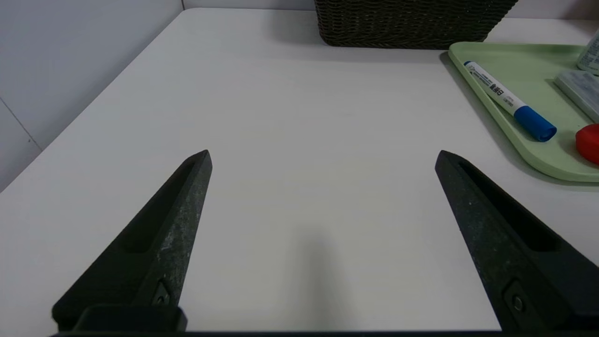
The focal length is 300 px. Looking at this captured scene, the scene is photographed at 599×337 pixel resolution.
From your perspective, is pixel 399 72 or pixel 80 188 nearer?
pixel 80 188

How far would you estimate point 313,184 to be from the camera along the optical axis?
245mm

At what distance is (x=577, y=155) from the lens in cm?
27.1

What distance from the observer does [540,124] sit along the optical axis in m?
0.280

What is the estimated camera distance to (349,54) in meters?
0.418

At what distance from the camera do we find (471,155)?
0.273m

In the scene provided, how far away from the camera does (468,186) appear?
9.8 cm

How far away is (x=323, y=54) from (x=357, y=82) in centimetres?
8.6

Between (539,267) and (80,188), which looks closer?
(539,267)

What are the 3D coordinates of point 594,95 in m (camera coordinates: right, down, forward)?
(0.321, -0.076, 0.323)

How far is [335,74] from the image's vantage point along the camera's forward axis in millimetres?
378

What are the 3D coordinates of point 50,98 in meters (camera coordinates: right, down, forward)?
(-0.239, -0.065, 0.290)

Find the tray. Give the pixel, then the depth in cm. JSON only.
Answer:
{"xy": [529, 155], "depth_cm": 25.8}

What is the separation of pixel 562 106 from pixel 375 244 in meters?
0.292

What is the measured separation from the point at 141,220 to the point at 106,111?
29.2cm

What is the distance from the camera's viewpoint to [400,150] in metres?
0.276

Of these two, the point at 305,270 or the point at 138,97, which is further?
the point at 138,97

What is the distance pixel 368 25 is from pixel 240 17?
238 millimetres
